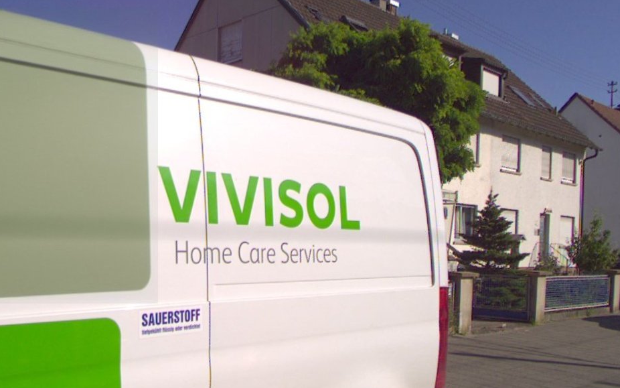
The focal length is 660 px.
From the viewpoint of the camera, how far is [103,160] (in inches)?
88.1

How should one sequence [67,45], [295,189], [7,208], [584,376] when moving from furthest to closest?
1. [584,376]
2. [295,189]
3. [67,45]
4. [7,208]

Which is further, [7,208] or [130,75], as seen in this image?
[130,75]

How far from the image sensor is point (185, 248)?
244 cm

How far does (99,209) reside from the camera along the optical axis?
2218mm

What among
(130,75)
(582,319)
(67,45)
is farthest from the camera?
(582,319)

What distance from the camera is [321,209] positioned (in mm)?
3109

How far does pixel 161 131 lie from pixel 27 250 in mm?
706

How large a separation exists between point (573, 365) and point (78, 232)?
826 cm

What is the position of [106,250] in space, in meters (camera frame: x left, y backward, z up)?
(0.69, -2.19, -0.18)

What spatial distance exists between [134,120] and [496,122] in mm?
24679

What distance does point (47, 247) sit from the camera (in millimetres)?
2020

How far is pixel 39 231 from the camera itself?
2.01m

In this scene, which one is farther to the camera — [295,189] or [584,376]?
[584,376]

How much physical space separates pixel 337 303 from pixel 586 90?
1783 inches

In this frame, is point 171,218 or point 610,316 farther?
point 610,316

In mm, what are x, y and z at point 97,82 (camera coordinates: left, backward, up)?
(744, -2271, 378)

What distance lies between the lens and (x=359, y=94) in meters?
3.49

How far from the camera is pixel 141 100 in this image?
2.42m

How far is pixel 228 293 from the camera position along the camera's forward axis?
261 cm

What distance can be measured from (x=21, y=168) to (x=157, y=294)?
66 cm

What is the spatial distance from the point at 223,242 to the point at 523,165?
26.6 metres

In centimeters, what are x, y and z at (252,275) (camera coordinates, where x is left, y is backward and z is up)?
(24, -275, -32)
